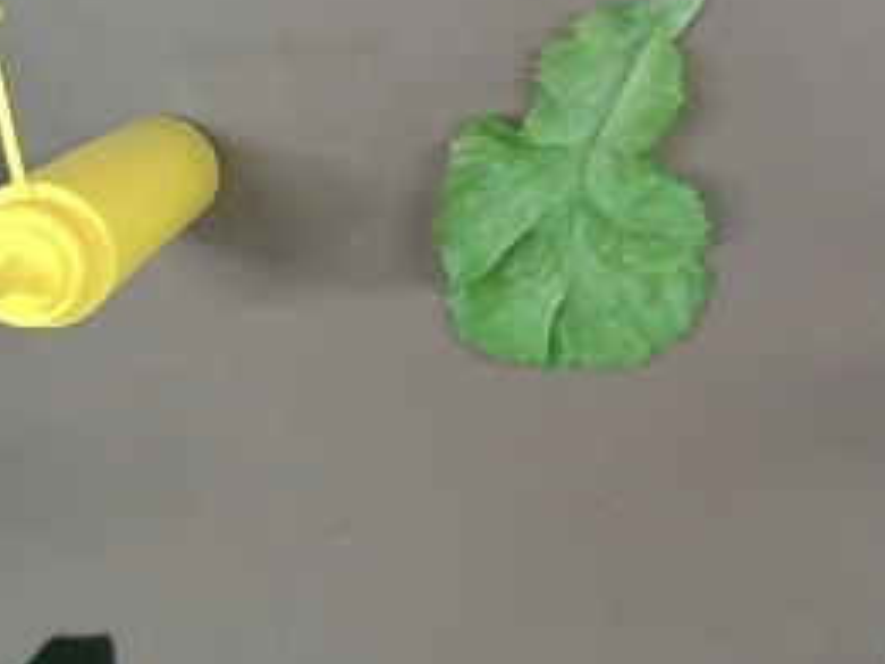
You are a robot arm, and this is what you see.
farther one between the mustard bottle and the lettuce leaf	The lettuce leaf
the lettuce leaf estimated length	0.142 meters
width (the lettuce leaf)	0.096 meters
